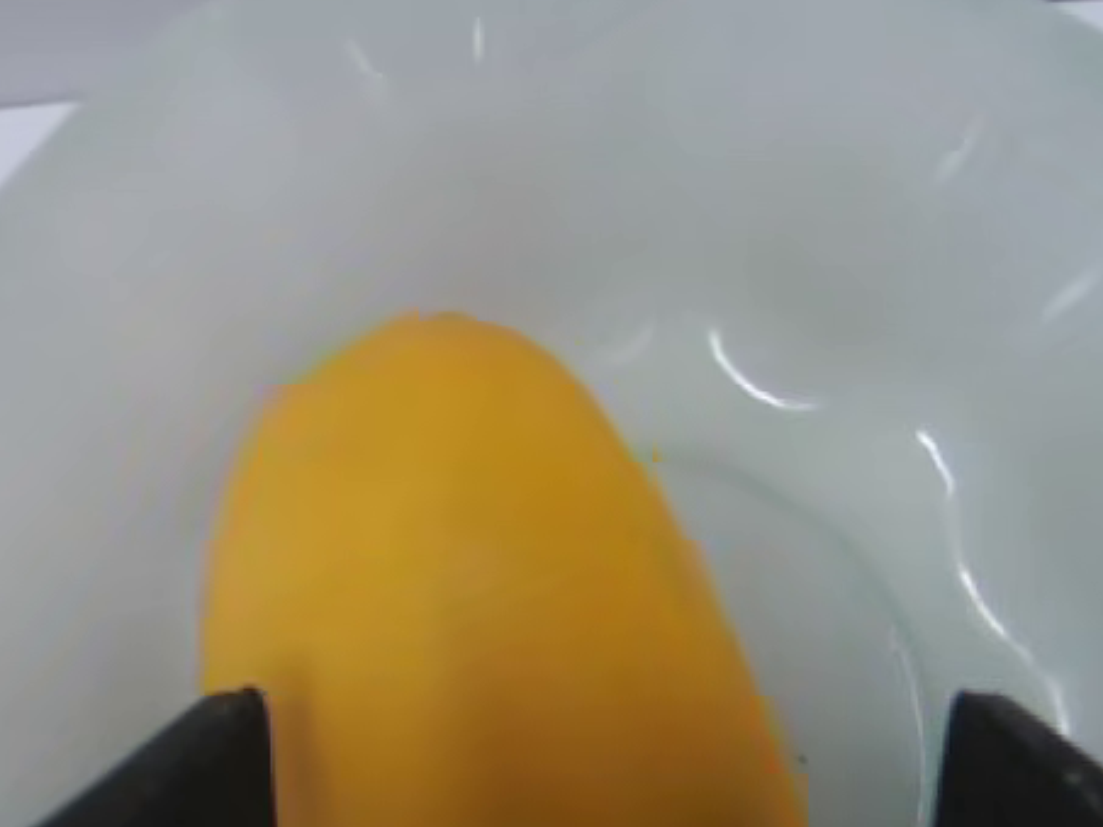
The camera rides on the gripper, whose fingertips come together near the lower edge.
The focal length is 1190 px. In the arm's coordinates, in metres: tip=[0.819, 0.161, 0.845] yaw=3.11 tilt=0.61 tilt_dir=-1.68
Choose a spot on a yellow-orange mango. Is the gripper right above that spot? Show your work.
Yellow-orange mango: pixel (502, 721)
Where the gripper would land: (598, 811)
Error right in the image ~ -0.009 m
Error up in the image ~ 0.009 m
Image right, in the arm's axes = (cos(yaw), sin(yaw)) = (cos(3.11), sin(3.11)) = (-1.000, 0.032)
Image up, in the arm's axes = (-sin(yaw), cos(yaw)) = (-0.032, -1.000)
Move = error right * image right + error up * image up = -0.009 * (-1.000, 0.032) + 0.009 * (-0.032, -1.000) = (0.009, -0.009) m
Target = tip + move = (0.819, 0.161) + (0.009, -0.009) = (0.828, 0.152) m
Distance to move = sqrt(0.009**2 + (-0.009)**2) = 0.013 m
Lined up (within 0.02 m)? 0.013 < 0.02, so yes
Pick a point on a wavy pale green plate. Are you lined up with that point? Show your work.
Wavy pale green plate: pixel (1014, 283)
Where the gripper would land: (598, 811)
Error right in the image ~ 0.059 m
Error up in the image ~ 0.070 m
Image right, in the arm's axes = (cos(yaw), sin(yaw)) = (cos(3.11), sin(3.11)) = (-1.000, 0.032)
Image up, in the arm's axes = (-sin(yaw), cos(yaw)) = (-0.032, -1.000)
Move = error right * image right + error up * image up = 0.059 * (-1.000, 0.032) + 0.070 * (-0.032, -1.000) = (-0.061, -0.068) m
Target = tip + move = (0.819, 0.161) + (-0.061, -0.068) = (0.758, 0.093) m
Distance to move = sqrt((-0.061)**2 + (-0.068)**2) = 0.091 m
Lined up (within 0.02 m)? 0.091 >= 0.02, so no
